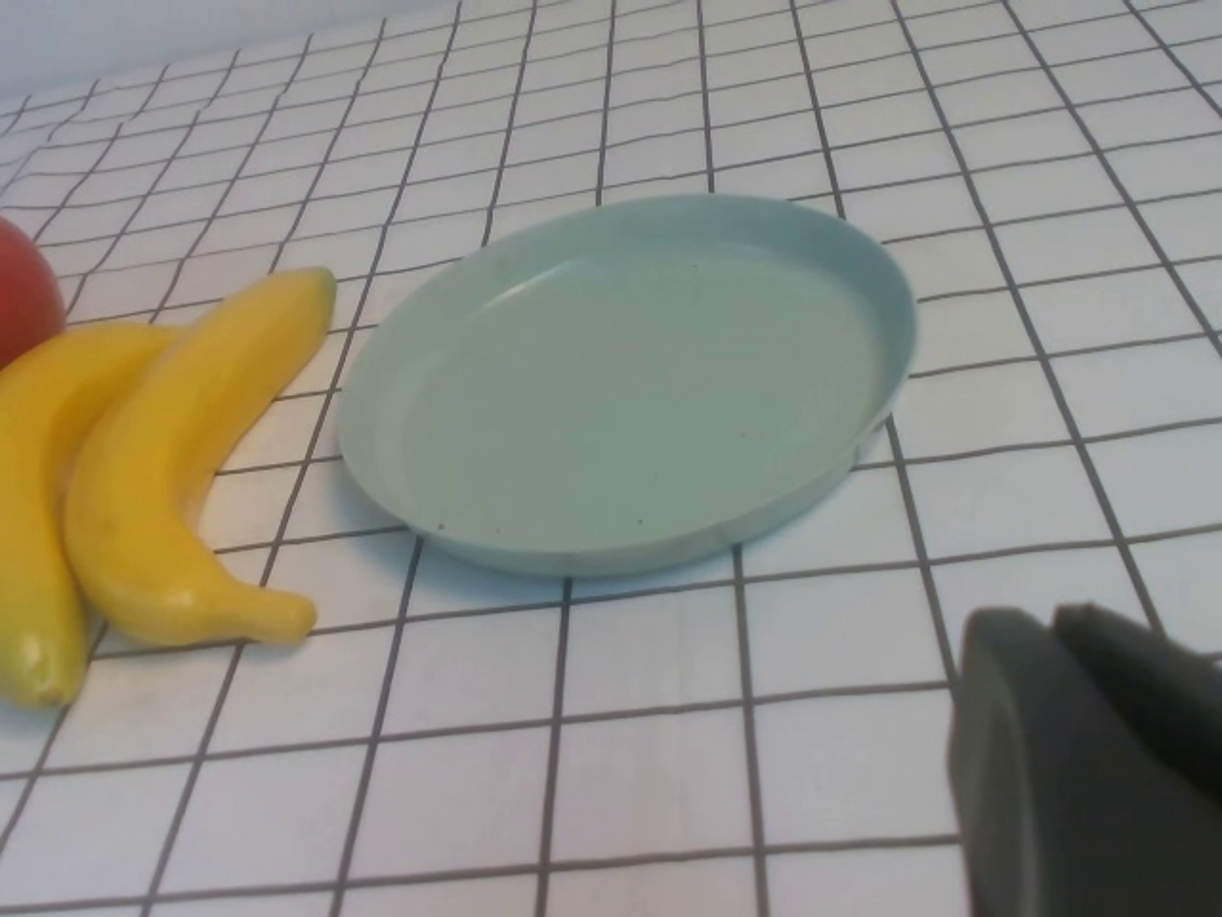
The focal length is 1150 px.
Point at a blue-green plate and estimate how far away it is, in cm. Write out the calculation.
Position in the image: (631, 386)
Edge pixels: (343, 454), (914, 320)
Size in pixels = sqrt((914 - 343)^2 + (454 - 320)^2) = 587 px
Physical size: about 19.4 cm
Depth = focal length * physical size / size in pixels = 1150 * 19.4 / 587 = 38.0 cm
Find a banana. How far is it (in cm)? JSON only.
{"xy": [159, 447], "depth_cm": 37.9}
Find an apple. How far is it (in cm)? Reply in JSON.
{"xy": [31, 304], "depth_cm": 45.2}
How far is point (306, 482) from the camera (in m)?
0.409
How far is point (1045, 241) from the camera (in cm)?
42.6
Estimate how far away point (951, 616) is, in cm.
30.6
